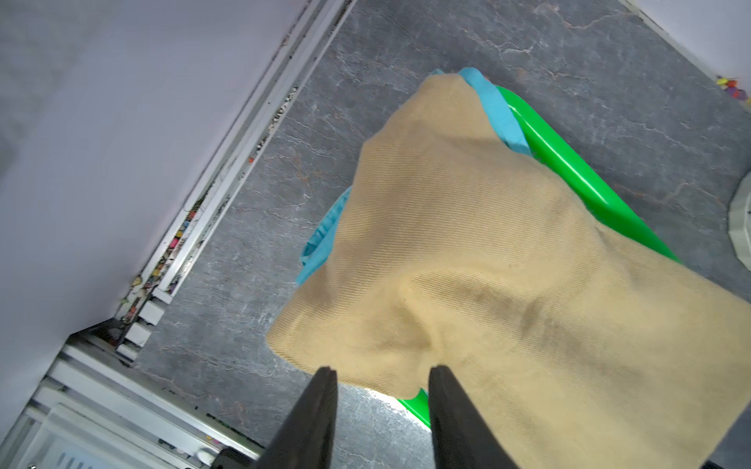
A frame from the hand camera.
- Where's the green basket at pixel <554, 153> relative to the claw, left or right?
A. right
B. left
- A.
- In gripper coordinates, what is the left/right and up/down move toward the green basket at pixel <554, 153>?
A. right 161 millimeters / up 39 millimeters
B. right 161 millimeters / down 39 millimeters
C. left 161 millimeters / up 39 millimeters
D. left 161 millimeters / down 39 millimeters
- A.
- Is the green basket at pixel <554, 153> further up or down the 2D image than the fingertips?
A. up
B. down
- A.
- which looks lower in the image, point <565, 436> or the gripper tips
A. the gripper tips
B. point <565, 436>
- B.
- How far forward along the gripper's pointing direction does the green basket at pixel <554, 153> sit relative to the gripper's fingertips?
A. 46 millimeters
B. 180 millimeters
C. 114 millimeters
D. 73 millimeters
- B.
